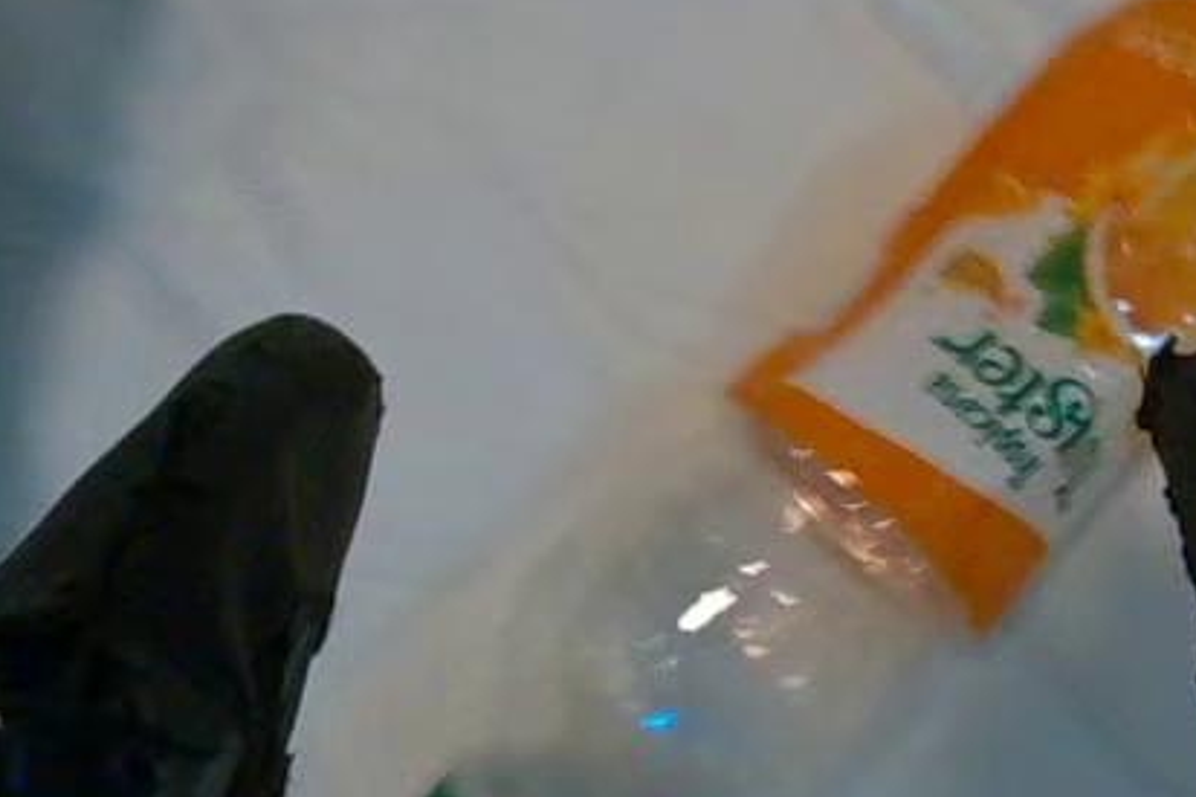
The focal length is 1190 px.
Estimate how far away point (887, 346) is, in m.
0.164
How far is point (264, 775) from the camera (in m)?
0.069
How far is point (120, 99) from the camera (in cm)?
25.5
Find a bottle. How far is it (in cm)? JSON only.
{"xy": [725, 639], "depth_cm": 17.5}
